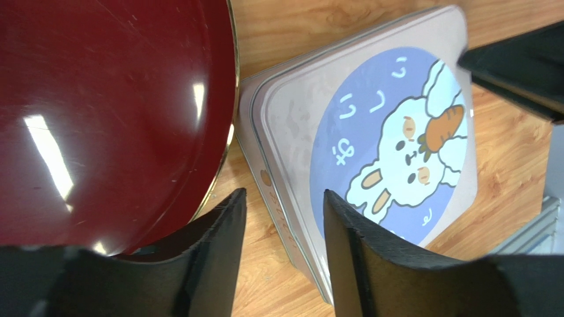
How much is the distance from the surface at x=299, y=48 to the surface at x=528, y=182 in centimeters?
Answer: Approximately 47.1 cm
From the camera's point of view, which is nearer: the surface at x=528, y=182 or the surface at x=299, y=48?
Answer: The surface at x=299, y=48
What's the range from the camera to the surface at x=187, y=174 in centimeters?
Answer: Approximately 19.2 cm
Depth reading at the surface at x=302, y=171 in centimeters?
Answer: Approximately 16.9 cm
For this photo, is the surface at x=419, y=130 or the surface at x=391, y=265 closer to the camera?
Answer: The surface at x=391, y=265
